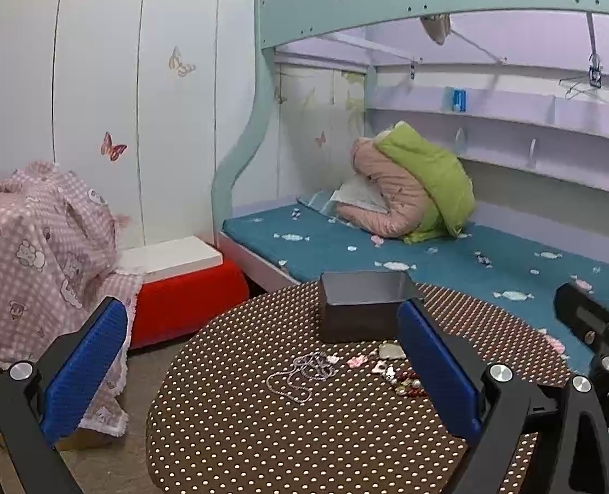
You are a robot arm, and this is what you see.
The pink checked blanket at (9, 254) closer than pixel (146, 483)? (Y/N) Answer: Y
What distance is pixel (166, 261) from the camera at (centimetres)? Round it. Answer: 137 centimetres
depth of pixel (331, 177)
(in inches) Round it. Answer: 85 inches
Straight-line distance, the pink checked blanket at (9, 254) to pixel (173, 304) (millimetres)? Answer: 827 millimetres
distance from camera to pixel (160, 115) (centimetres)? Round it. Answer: 137 centimetres
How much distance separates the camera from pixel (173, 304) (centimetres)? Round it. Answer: 133 centimetres
